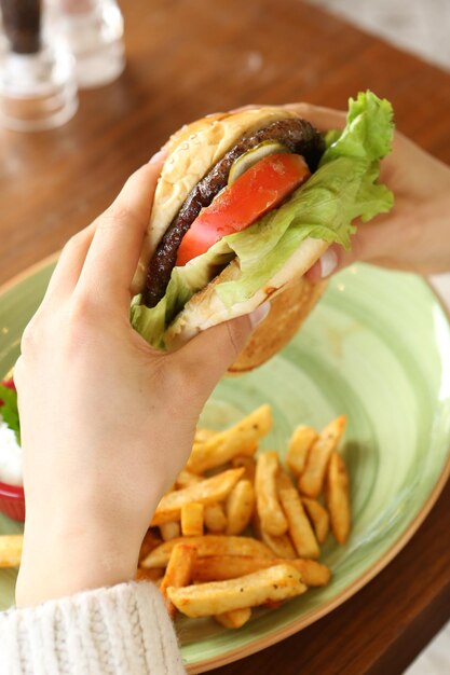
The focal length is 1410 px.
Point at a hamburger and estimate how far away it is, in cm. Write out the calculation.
Position in the image: (254, 219)
Edges: (141, 333), (377, 98)
Span in pixels = sqrt((377 - 141)**2 + (333 - 98)**2) = 333 px
Real span ~ 13.9 cm
Distance = focal length * real span / span in pixels = 1410 * 13.9 / 333 = 58.9 cm
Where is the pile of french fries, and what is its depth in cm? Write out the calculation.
Position in the image: (248, 520)
Edges: (166, 600), (345, 421)
Span in pixels = sqrt((345 - 166)**2 + (600 - 421)**2) = 253 px
Real span ~ 11.0 cm
Distance = focal length * real span / span in pixels = 1410 * 11.0 / 253 = 61.3 cm
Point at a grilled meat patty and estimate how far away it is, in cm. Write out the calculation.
Position in the image: (215, 184)
Edges: (144, 292), (303, 120)
Span in pixels = sqrt((303 - 144)**2 + (292 - 120)**2) = 234 px
Real span ~ 9.9 cm
Distance = focal length * real span / span in pixels = 1410 * 9.9 / 234 = 59.7 cm
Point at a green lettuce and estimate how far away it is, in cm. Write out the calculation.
Position in the image: (291, 219)
Edges: (145, 338), (393, 131)
Span in pixels = sqrt((393 - 145)**2 + (338 - 131)**2) = 323 px
Real span ~ 13.5 cm
Distance = focal length * real span / span in pixels = 1410 * 13.5 / 323 = 58.9 cm
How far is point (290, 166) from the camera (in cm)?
59.5
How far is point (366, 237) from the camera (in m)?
0.644
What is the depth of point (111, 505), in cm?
51.4
